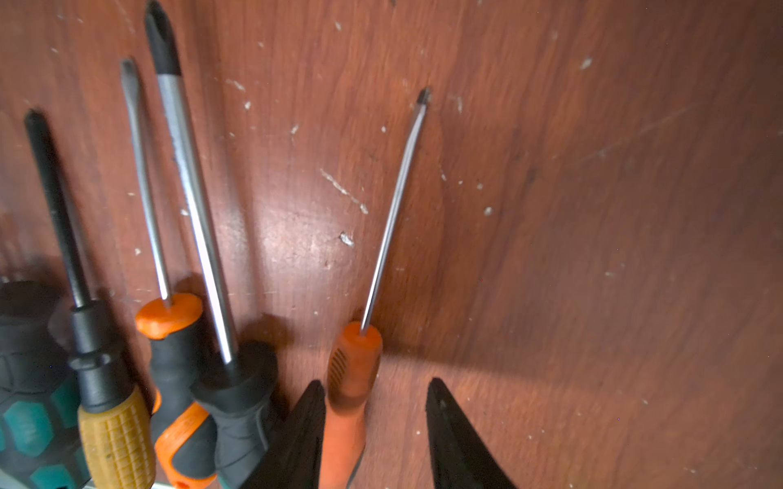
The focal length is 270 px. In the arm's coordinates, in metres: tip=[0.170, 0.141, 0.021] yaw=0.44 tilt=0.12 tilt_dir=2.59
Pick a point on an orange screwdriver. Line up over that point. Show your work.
Orange screwdriver: pixel (354, 372)
Going straight down, the gripper lands at: (385, 365)
Error right in the image ≈ -0.010 m
Error up in the image ≈ 0.011 m, after correcting for the viewing angle (in raw pixels, the point is below the landing spot)
Image right, in the arm's axes = (cos(yaw), sin(yaw)) = (cos(0.44), sin(0.44)) = (0.905, 0.426)
Image up, in the arm's axes = (-sin(yaw), cos(yaw)) = (-0.426, 0.905)
Move = error right × image right + error up × image up = -0.010 × (0.905, 0.426) + 0.011 × (-0.426, 0.905) = (-0.014, 0.006) m
Goal = tip + move = (0.170, 0.141) + (-0.014, 0.006) = (0.156, 0.147) m
Distance to move = √((-0.014)² + 0.006²) = 0.015 m
Lined up before the move (within 0.02 m)? 0.015 < 0.02, so yes
